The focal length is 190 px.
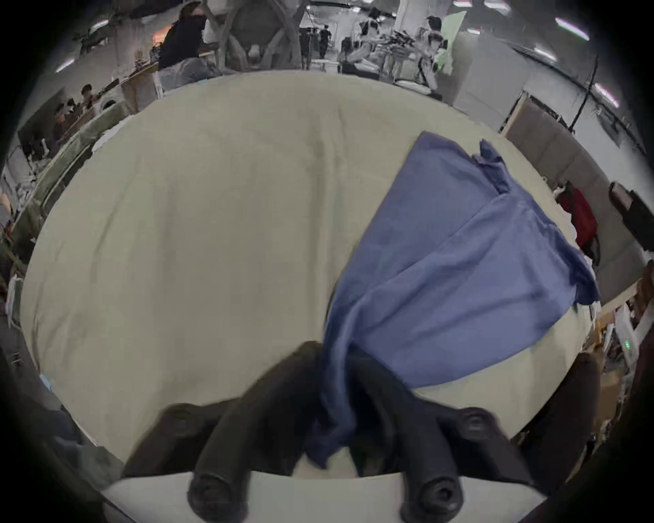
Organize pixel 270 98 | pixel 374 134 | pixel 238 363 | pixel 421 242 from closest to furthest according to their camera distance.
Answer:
pixel 238 363 < pixel 421 242 < pixel 374 134 < pixel 270 98

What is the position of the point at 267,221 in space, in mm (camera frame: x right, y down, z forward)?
(-50, -34, 154)

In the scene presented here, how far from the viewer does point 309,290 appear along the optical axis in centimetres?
13.2

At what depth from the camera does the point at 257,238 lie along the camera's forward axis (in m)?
0.145

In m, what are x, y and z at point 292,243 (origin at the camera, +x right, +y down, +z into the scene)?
(-0.027, -0.014, 0.147)

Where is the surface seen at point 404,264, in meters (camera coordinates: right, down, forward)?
(0.063, 0.002, 0.151)

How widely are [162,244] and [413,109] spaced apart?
62.4 cm

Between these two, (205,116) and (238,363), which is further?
(205,116)

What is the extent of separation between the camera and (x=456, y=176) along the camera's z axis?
22.1 cm

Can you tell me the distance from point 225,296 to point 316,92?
20.13 inches

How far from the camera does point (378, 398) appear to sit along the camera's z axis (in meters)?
0.060

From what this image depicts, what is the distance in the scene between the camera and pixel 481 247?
0.171 meters

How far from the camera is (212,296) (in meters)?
0.120

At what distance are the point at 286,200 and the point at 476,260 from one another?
201 millimetres

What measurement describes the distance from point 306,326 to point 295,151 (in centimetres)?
19.6

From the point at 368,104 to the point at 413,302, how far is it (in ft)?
1.475

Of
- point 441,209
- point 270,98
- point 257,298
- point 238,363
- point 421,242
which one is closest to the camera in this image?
point 238,363

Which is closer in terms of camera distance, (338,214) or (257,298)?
(257,298)

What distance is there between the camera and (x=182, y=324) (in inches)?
4.20

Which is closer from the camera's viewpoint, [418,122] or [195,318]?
[195,318]

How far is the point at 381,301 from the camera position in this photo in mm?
134

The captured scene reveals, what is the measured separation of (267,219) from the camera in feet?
0.507

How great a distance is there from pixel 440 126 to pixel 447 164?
27.3cm
